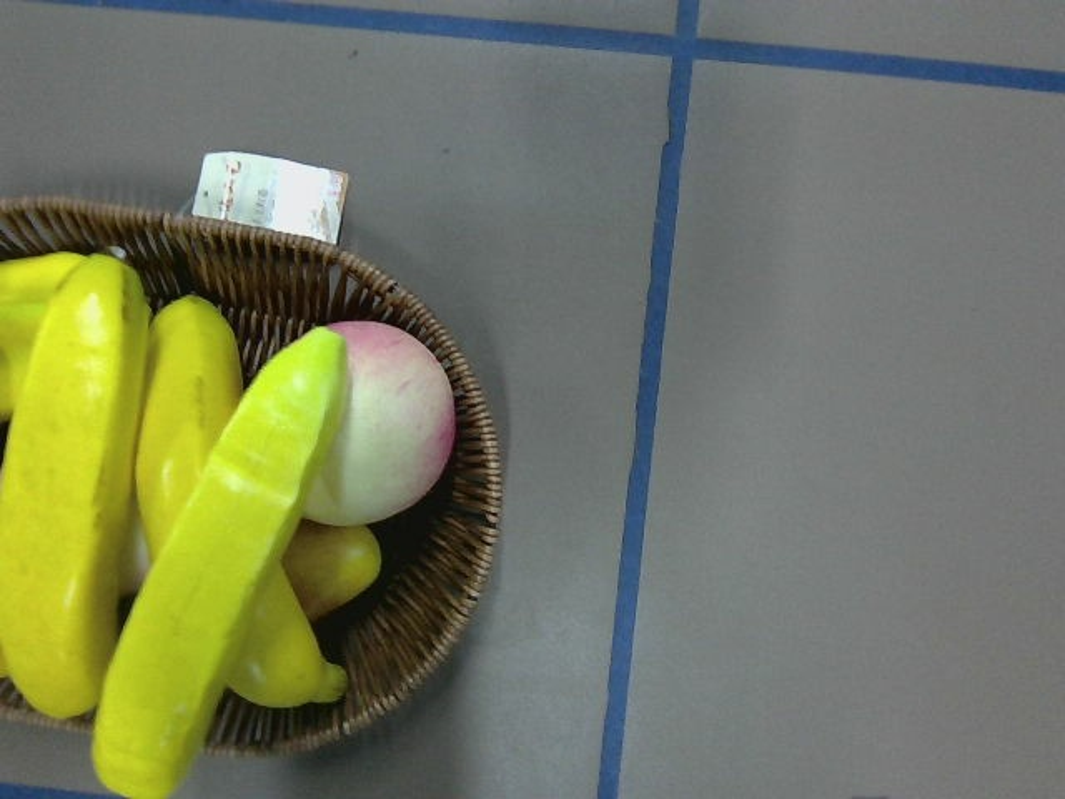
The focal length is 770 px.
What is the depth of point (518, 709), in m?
0.375
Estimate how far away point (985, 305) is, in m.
0.366
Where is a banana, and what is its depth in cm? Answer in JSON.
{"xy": [72, 436], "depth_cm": 27.4}
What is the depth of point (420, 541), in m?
0.364
